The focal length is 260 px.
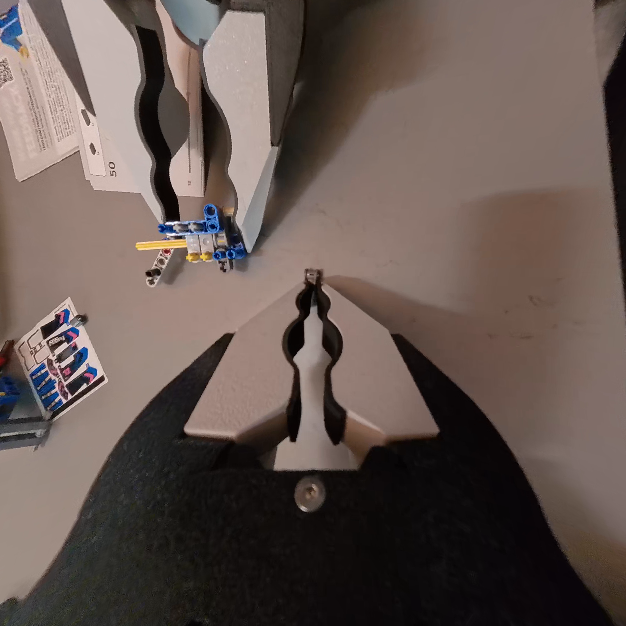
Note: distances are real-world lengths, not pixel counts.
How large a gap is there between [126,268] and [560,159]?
274 mm

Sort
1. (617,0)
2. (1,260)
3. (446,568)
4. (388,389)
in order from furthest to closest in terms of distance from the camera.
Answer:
(1,260), (617,0), (388,389), (446,568)

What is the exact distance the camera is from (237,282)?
175 millimetres

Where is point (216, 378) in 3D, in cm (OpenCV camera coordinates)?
(-2.9, 2.0, 7.9)

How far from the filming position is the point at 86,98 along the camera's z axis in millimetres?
111

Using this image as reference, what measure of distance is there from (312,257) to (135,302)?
0.14 metres

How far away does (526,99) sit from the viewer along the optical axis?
12.9 centimetres

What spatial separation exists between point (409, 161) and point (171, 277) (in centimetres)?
17.1

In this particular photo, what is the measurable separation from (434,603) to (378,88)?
20.2cm

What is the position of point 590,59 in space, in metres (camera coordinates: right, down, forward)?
(0.128, -0.117, 0.122)

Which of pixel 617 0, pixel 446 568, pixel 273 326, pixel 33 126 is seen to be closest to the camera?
pixel 446 568

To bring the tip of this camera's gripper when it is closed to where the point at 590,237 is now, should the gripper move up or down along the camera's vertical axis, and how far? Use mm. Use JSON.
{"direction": "up", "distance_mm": 21}

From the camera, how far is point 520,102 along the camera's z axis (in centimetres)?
13.0

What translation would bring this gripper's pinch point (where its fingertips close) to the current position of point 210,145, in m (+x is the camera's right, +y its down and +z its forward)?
(-0.069, -0.099, 0.025)

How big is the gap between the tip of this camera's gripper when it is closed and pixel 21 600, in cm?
40.1

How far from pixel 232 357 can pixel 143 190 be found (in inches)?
4.37

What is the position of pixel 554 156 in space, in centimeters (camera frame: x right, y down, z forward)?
(11.6, -7.5, 12.6)

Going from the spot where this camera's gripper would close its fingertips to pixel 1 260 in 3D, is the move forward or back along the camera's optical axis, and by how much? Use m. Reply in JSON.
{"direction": "forward", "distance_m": 0.087}

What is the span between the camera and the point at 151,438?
6.3 centimetres

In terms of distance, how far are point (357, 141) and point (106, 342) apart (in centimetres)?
23.2

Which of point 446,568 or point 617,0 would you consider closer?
point 446,568

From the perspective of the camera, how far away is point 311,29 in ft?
0.52

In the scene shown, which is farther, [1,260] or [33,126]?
[1,260]

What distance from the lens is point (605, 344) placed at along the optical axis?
122mm

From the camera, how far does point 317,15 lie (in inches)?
6.15

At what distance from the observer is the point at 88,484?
0.22 metres

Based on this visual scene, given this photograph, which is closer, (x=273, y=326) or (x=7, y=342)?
(x=273, y=326)
